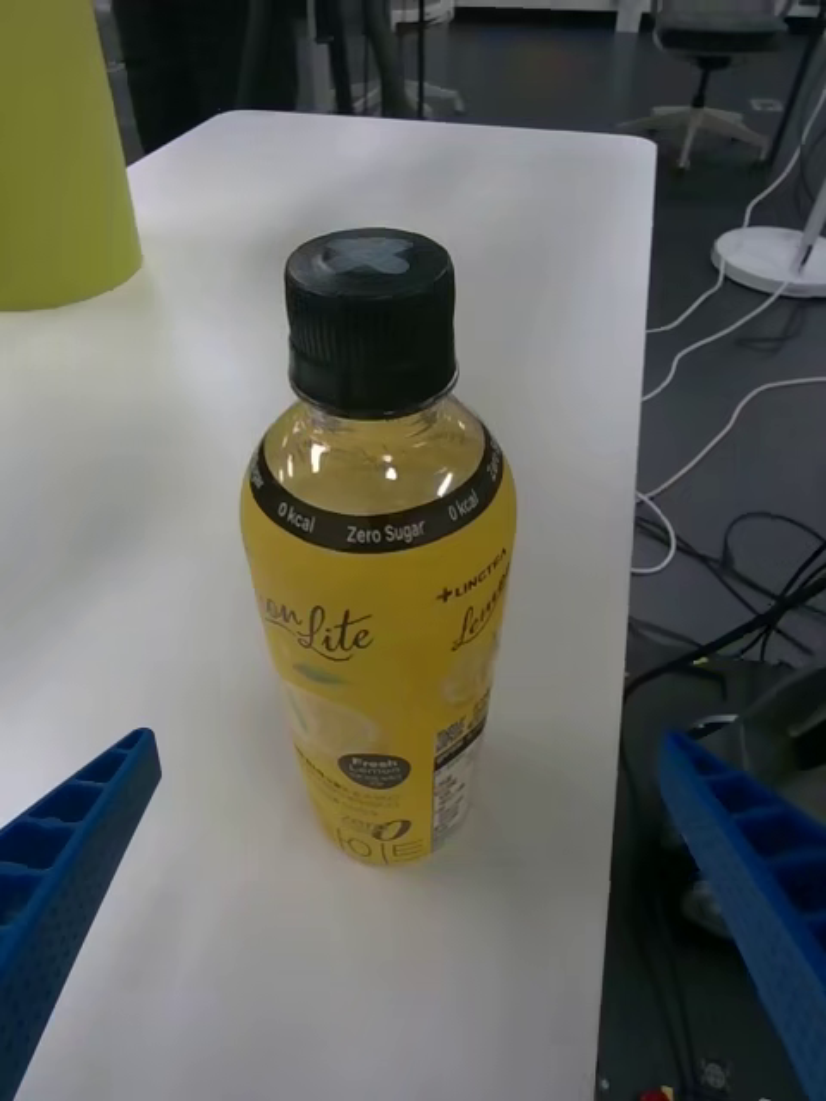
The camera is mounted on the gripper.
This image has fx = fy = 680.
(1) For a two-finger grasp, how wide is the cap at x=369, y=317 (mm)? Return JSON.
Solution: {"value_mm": 28}
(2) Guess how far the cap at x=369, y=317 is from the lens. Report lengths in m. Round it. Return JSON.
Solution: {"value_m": 0.11}
